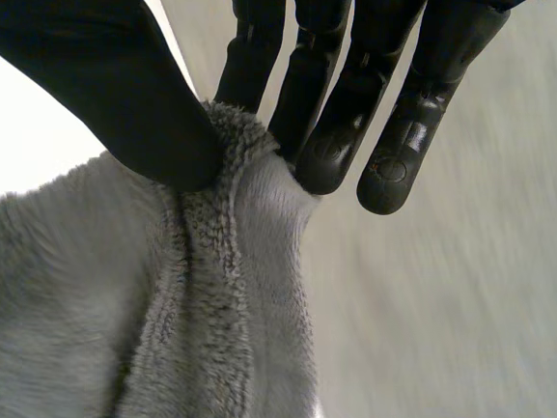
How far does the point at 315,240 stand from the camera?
645 mm

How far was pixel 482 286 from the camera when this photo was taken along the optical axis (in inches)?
22.43

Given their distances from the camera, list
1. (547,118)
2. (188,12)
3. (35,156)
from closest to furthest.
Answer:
(35,156) → (547,118) → (188,12)

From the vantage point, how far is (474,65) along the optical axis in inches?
22.02

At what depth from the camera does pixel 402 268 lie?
0.603 meters

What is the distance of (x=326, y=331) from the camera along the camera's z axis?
0.644m

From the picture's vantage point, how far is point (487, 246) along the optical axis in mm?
566

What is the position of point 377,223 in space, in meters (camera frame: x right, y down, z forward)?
(0.158, 0.023, 0.612)

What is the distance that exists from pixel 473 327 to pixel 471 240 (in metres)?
0.130

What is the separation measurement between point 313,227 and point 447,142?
0.804 feet

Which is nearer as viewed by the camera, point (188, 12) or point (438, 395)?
point (438, 395)

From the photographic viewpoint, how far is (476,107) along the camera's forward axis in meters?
0.563

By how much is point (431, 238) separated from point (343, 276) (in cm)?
15.1

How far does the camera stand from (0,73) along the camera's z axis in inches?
11.77

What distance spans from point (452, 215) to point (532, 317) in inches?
7.01

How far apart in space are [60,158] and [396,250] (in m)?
0.482

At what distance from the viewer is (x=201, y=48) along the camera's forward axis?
696 millimetres

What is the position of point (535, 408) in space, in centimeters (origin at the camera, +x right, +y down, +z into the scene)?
(36.6, 28.5, 55.5)

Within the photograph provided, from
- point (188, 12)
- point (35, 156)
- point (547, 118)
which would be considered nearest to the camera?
point (35, 156)

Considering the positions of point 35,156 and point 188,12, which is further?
point 188,12

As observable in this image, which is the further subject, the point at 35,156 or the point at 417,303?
the point at 417,303

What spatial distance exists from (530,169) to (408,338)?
307 mm

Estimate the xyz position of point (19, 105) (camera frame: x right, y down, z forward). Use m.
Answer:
(-0.215, -0.086, 0.305)
